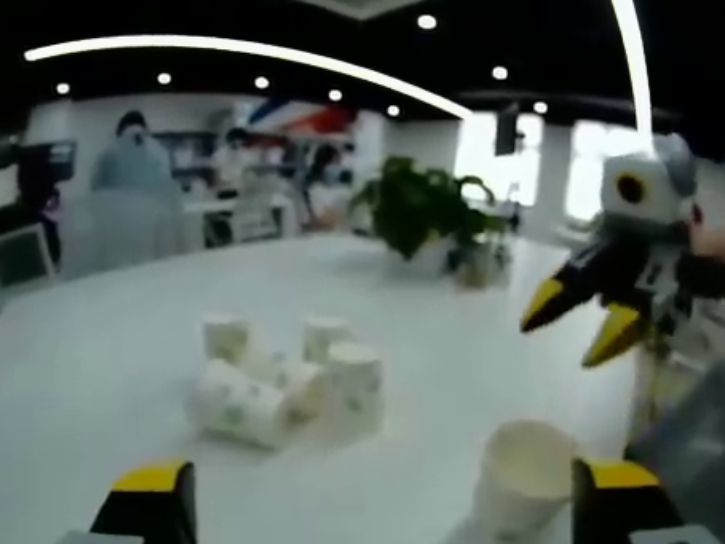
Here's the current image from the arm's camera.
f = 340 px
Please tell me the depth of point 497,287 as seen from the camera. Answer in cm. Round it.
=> About 83 centimeters from the camera.
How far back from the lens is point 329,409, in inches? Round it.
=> Close to 12 inches.
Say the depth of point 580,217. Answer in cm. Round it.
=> I'd say 438 centimeters.
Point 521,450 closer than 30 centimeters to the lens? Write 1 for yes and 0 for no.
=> 1
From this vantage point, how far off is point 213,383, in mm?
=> The camera is 273 millimeters from point 213,383.
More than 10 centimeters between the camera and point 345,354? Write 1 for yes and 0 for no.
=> 1
